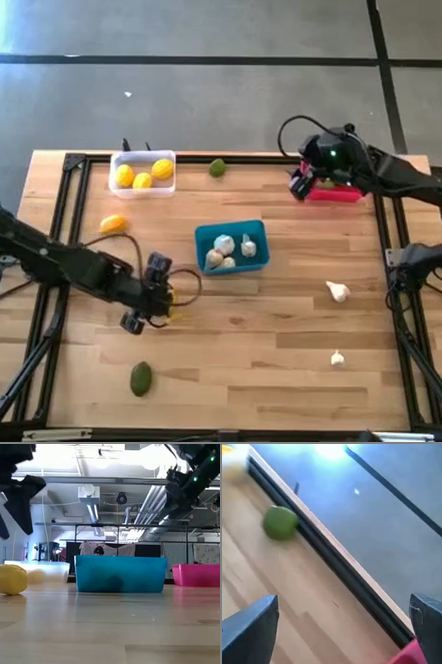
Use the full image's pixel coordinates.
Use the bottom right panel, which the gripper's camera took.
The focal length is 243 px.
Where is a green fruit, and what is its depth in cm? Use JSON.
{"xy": [281, 522], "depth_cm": 35.4}
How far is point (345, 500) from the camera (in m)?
1.722
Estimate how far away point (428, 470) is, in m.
2.115
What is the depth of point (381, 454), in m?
2.120
